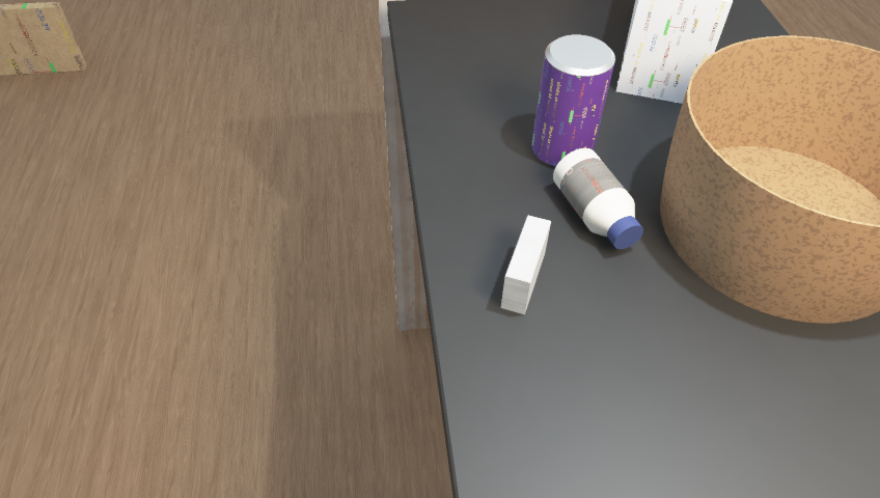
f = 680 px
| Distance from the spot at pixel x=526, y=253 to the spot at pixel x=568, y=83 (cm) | 17.5 cm |
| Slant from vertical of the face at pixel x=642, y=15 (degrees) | 0° |
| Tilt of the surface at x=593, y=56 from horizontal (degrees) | 0° |
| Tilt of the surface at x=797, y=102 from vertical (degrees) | 5° |
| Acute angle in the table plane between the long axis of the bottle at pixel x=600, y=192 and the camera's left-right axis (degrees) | 68° |
